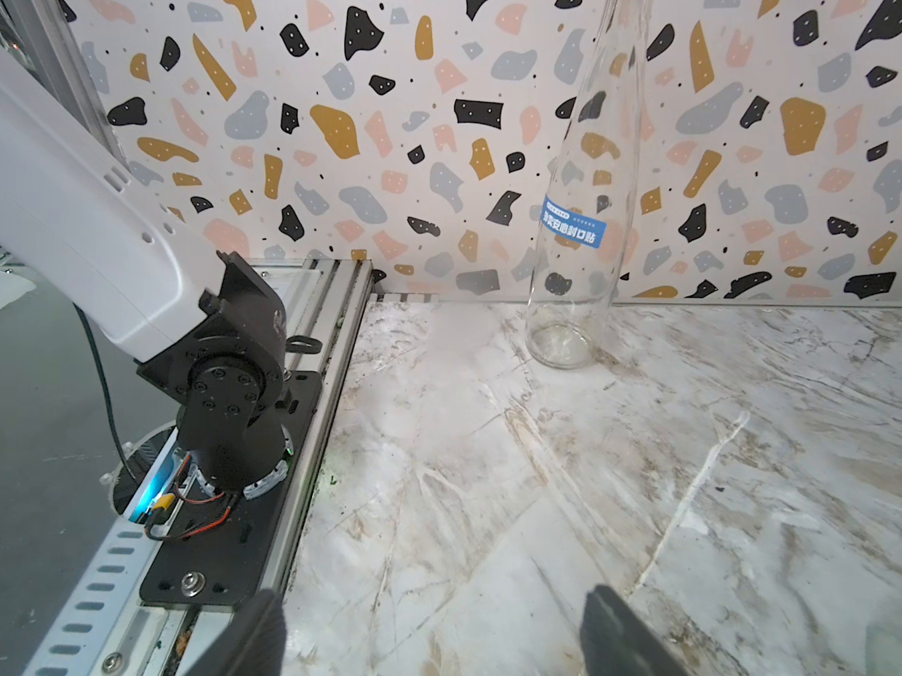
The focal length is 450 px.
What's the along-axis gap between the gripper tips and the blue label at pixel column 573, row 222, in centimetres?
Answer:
29.2 cm.
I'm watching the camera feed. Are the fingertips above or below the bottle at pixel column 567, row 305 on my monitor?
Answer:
Below.
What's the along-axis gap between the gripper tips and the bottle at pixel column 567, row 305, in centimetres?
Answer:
30.2 cm.
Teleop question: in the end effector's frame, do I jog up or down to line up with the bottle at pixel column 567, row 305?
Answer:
Down.
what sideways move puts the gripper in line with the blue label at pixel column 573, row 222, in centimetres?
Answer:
Right 10.4 cm.
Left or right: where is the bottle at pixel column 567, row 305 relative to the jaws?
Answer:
Right.
